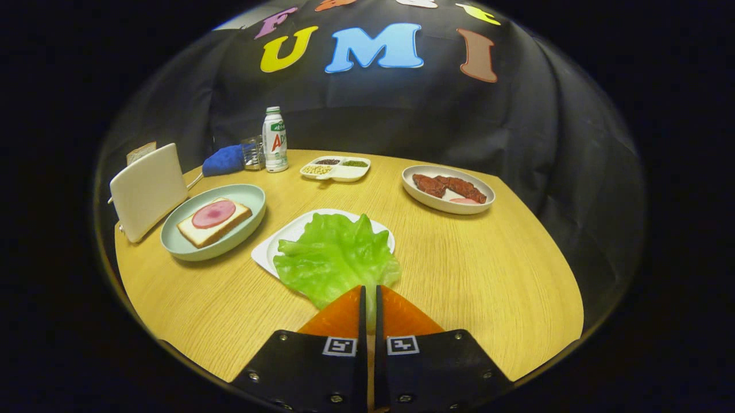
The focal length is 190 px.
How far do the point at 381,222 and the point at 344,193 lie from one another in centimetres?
12.2

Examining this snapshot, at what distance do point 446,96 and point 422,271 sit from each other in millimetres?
579

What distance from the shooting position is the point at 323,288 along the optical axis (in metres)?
0.145

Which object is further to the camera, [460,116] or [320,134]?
[320,134]

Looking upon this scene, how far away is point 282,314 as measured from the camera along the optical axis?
0.139 metres

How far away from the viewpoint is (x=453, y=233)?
10.45 inches

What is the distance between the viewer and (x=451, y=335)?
2.47 inches

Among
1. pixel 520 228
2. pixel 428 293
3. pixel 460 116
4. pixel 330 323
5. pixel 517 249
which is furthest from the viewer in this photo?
pixel 460 116

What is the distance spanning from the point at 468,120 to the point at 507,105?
0.571 feet

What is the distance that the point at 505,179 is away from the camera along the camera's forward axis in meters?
0.542

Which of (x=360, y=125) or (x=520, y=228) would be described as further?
(x=360, y=125)

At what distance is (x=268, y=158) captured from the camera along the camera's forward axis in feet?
1.414

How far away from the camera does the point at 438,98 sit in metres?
0.455

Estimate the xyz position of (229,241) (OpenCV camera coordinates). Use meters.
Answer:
(-0.175, 0.039, 0.177)

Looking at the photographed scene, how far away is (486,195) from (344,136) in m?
0.517

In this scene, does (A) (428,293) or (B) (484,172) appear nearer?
(A) (428,293)

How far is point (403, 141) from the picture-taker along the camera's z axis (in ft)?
1.889

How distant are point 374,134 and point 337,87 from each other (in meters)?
0.256

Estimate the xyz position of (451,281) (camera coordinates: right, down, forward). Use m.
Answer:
(0.087, 0.088, 0.188)

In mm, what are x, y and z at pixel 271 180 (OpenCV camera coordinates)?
(-251, -93, 409)

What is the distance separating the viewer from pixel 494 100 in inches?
15.72

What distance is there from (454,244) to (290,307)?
22.4 cm

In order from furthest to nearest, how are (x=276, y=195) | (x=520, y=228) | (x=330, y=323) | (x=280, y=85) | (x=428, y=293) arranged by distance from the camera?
(x=280, y=85) > (x=276, y=195) > (x=520, y=228) > (x=428, y=293) > (x=330, y=323)
